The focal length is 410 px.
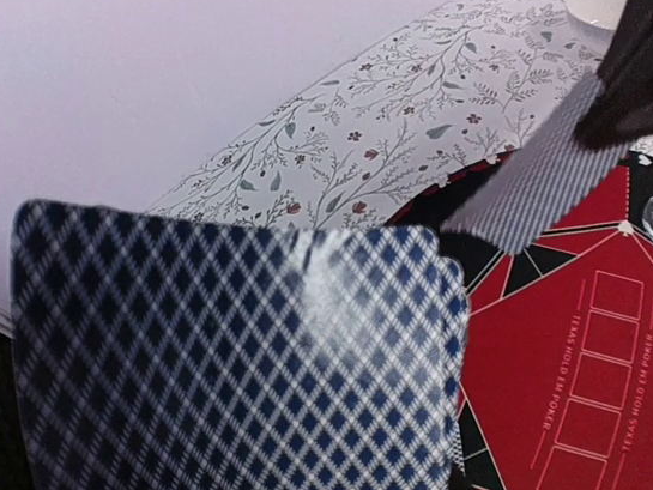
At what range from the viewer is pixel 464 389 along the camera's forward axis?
0.935ft

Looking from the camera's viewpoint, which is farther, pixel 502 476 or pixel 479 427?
pixel 479 427

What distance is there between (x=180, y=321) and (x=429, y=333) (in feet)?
0.112

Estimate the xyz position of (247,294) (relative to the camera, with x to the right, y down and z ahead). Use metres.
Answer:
(-0.010, 0.006, 0.052)

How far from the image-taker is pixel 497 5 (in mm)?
547

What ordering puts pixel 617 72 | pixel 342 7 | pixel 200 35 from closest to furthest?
pixel 617 72, pixel 200 35, pixel 342 7

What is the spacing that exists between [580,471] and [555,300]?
0.453 ft

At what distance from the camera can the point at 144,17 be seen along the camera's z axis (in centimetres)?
37.5

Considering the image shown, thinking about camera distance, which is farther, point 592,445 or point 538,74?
point 538,74

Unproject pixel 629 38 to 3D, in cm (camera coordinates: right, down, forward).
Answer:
(10.6, -7.0, 10.2)

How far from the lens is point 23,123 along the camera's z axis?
360mm

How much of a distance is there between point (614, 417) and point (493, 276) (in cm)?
15.6

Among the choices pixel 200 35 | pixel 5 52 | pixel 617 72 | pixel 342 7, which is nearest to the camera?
pixel 617 72

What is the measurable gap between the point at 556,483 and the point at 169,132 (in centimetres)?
54.3

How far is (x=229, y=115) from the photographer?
0.518 m

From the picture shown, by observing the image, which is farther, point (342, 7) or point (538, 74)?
point (342, 7)

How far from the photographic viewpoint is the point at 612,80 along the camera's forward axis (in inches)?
4.41

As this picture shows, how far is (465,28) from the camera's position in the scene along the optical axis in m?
0.533

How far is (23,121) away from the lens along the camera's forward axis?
0.359 metres

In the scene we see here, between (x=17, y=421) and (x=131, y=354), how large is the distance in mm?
427

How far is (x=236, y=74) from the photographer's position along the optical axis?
0.485 m

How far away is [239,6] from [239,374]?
0.494 meters

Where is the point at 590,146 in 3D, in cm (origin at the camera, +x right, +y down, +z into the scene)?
(10.2, -3.6, 13.2)
